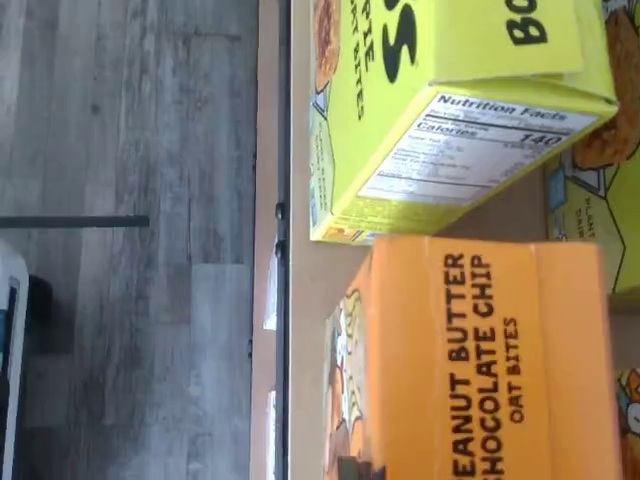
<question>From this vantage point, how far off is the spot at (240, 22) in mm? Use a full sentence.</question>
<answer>The distance from the camera to the spot at (240, 22) is 1118 mm.</answer>
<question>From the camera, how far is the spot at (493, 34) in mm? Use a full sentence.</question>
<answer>The spot at (493, 34) sits 136 mm from the camera.</answer>
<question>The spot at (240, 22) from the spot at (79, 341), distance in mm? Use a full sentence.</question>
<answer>Going straight from the spot at (240, 22) to the spot at (79, 341) covers 630 mm.</answer>
